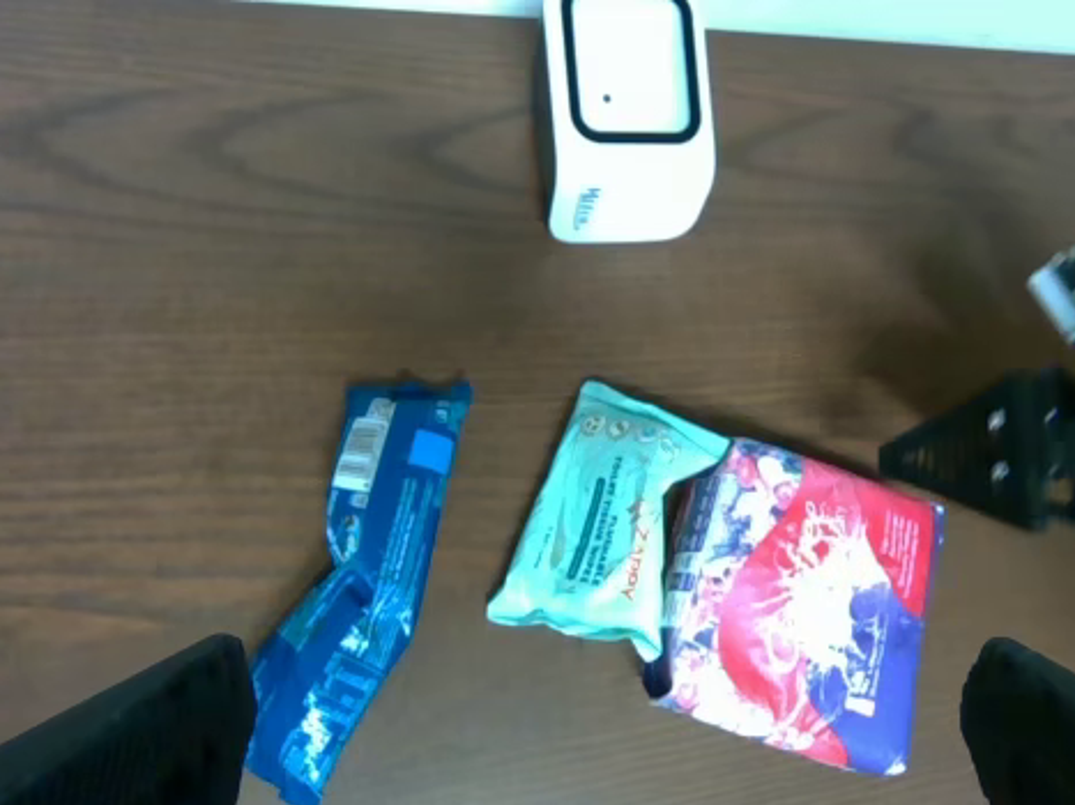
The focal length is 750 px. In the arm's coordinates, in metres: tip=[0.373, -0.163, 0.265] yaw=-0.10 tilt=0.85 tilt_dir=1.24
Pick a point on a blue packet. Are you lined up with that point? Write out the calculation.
Blue packet: pixel (334, 647)
Going straight down, the gripper lands at: (448, 695)
Gap right in the picture ≈ -0.050 m
Gap up in the picture ≈ 0.017 m
Picture right, in the arm's axes = (cos(yaw), sin(yaw)) = (cos(-0.10), sin(-0.10)) = (0.995, -0.100)
Picture up, in the arm's axes = (-sin(yaw), cos(yaw)) = (0.100, 0.995)
Move = gap right * picture right + gap up * picture up = -0.050 * (0.995, -0.100) + 0.017 * (0.100, 0.995) = (-0.048, 0.022) m
Goal = tip + move = (0.373, -0.163) + (-0.048, 0.022) = (0.325, -0.141) m
Length of the move = sqrt((-0.048)^2 + 0.022^2) = 0.053 m
Lined up (within 0.02 m)? 0.053 >= 0.02, so no
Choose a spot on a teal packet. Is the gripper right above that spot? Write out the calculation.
Teal packet: pixel (585, 573)
Going straight down, the gripper lands at: (448, 695)
Gap right in the picture ≈ 0.055 m
Gap up in the picture ≈ 0.053 m
Picture right, in the arm's axes = (cos(yaw), sin(yaw)) = (cos(-0.10), sin(-0.10)) = (0.995, -0.100)
Picture up, in the arm's axes = (-sin(yaw), cos(yaw)) = (0.100, 0.995)
Move = gap right * picture right + gap up * picture up = 0.055 * (0.995, -0.100) + 0.053 * (0.100, 0.995) = (0.060, 0.047) m
Goal = tip + move = (0.373, -0.163) + (0.060, 0.047) = (0.433, -0.116) m
Length of the move = sqrt(0.060^2 + 0.047^2) = 0.076 m
Lined up (within 0.02 m)? 0.076 >= 0.02, so no
